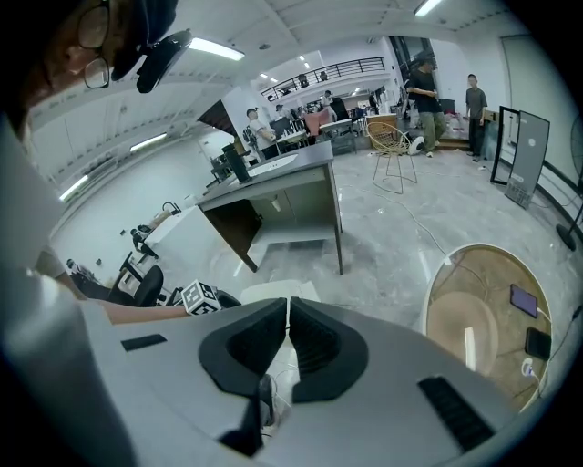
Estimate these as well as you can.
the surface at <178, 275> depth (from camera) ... 161.7cm
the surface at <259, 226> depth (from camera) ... 131.6cm
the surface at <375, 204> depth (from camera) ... 129.7cm
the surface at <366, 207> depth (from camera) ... 131.1cm
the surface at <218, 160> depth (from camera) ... 400.7cm
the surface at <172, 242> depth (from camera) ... 139.1cm
